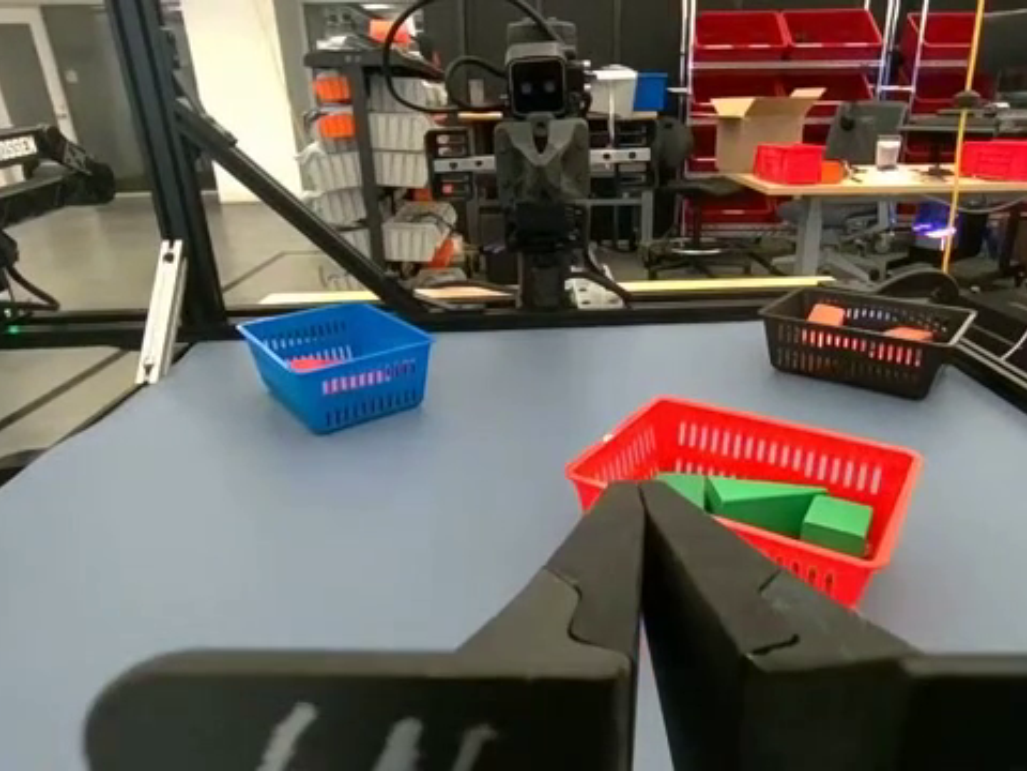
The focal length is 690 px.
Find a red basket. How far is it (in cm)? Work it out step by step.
Position in the image: (739, 35)
Endpoints: (694, 36), (786, 36)
Span in pixels = 786 - 694 = 92 px
Physical span ≈ 53.4 cm
Depth = focal length × physical span / span in pixels = 690 × 53.4 / 92 = 400.5 cm
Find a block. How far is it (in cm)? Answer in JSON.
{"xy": [837, 517], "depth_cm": 34.4}
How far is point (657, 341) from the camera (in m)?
0.692
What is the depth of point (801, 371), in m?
0.593
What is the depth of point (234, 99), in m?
4.163
